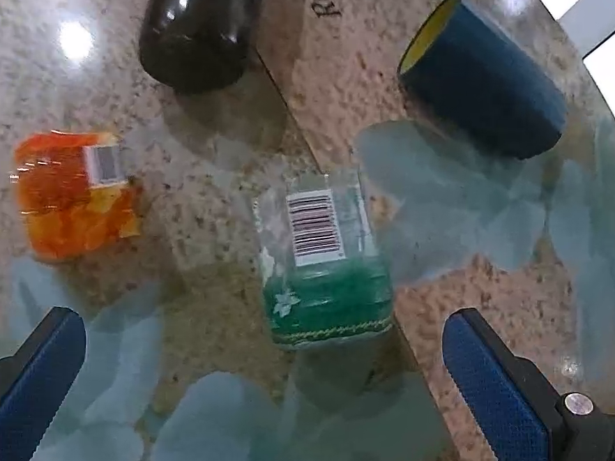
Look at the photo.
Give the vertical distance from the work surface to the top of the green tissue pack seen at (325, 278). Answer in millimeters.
62 millimetres
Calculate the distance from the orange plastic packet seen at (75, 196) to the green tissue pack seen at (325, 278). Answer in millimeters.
118 millimetres
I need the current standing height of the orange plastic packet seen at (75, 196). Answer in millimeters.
64 millimetres
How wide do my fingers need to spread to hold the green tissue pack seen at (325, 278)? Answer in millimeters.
56 millimetres
